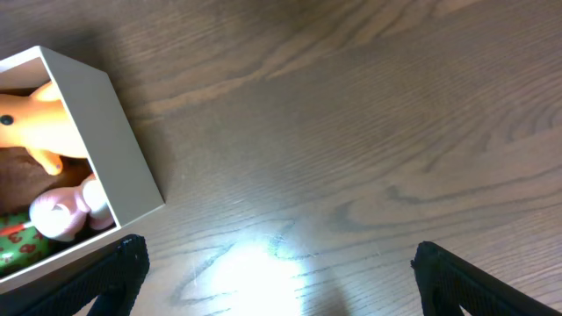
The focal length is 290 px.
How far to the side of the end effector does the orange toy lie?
left by 25.1 centimetres

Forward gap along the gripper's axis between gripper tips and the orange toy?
20.5 centimetres

